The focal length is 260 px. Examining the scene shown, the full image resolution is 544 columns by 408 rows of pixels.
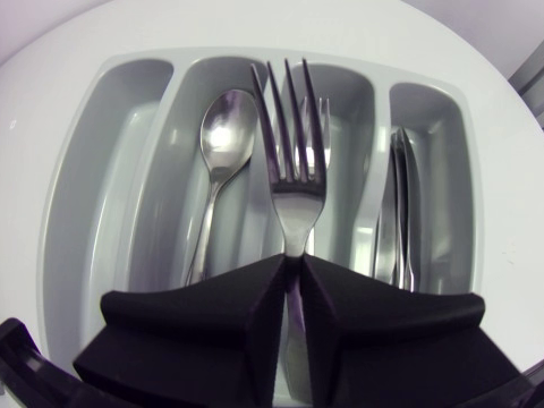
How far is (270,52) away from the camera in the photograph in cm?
14.5

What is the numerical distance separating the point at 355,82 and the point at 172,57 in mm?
126

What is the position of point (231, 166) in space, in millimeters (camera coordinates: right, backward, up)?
(-28, -177, 26)

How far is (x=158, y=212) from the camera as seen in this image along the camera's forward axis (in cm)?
14.7

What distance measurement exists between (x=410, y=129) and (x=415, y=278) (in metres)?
0.116

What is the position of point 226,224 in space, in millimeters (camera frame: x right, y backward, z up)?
(-32, -176, -15)

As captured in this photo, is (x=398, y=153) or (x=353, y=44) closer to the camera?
(x=398, y=153)

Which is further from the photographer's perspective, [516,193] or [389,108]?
[516,193]

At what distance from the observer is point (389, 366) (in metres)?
0.036

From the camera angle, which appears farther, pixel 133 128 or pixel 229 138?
pixel 133 128

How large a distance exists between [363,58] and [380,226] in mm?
166

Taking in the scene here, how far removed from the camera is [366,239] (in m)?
0.144

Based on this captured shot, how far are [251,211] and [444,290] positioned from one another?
13.2 centimetres

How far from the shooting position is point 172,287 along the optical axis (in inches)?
6.51

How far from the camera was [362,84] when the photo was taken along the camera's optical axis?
0.468 feet

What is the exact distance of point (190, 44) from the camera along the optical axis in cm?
23.0

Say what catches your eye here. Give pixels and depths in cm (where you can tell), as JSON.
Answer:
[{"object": "grey organizer", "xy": [116, 228], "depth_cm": 18.1}, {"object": "spoon", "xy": [214, 136], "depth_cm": 17.1}, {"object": "fork", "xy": [290, 170]}]

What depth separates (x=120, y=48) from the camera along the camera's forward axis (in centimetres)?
24.3
